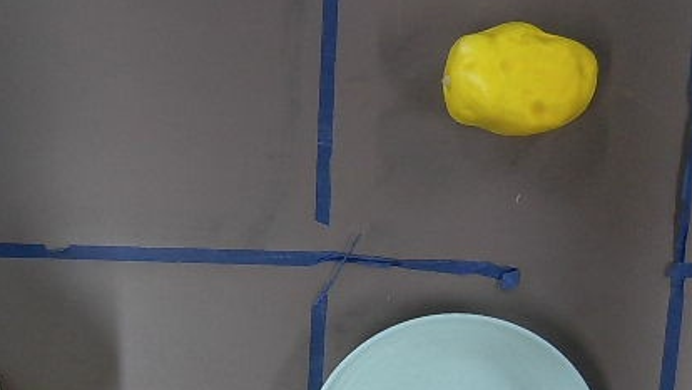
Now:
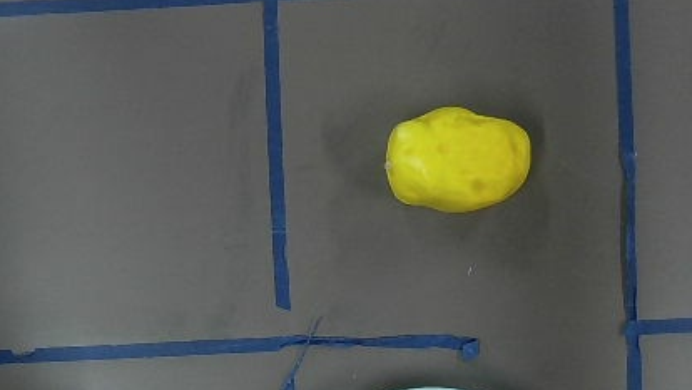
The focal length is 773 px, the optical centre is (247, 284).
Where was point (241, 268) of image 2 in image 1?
[282, 178]
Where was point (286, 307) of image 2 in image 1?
[325, 221]
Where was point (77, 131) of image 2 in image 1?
[124, 22]
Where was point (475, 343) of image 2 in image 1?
[515, 273]
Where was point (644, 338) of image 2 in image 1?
[689, 281]
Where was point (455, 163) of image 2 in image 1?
[517, 82]
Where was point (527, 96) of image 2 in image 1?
[598, 18]
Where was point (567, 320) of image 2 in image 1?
[613, 257]
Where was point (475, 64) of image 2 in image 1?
out of view
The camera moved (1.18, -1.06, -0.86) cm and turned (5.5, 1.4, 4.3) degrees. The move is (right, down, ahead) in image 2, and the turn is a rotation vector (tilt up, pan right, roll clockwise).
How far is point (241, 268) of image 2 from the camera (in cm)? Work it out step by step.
Match in image 1: (282, 178)
Lens distortion: small
With the camera's turn undone = (282, 178) rotated by (-5.5, -1.4, -4.3) degrees = (258, 251)
Disparity in x = 258 − 241 = 17 px
Pixels from centre = 258 − 247 = 11 px
Depth = (focal length × move right − pixels from centre × move ahead) ÷ disparity = (773 × 1.18 − 11 × (-0.86)) ÷ 17 = (912.14 − (-9.46)) ÷ 17 = 921.6 ÷ 17 = 54.2 cm
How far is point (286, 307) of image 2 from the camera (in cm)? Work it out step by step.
Match in image 1: (325, 221)
Lens distortion: small
With the camera's turn undone = (325, 221) rotated by (-5.5, -1.4, -4.3) degrees = (304, 290)
Disparity in x = 304 − 286 = 18 px
Pixels from centre = 304 − 247 = 57 px
Depth = (focal length × move right − pixels from centre × move ahead) ÷ disparity = (773 × 1.18 − 57 × (-0.86)) ÷ 18 = (912.14 − (-49.02)) ÷ 18 = 961.16 ÷ 18 = 53.4 cm
